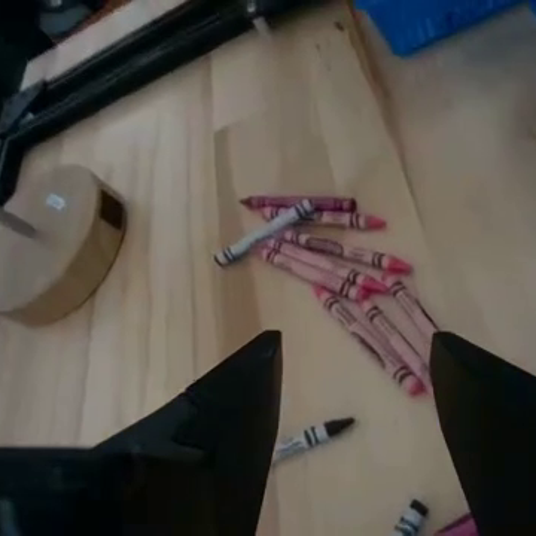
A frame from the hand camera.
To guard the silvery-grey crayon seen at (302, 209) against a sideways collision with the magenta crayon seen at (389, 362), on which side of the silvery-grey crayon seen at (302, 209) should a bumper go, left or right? right
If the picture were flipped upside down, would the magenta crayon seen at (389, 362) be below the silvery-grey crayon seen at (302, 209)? no
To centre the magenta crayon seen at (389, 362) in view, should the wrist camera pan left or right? right
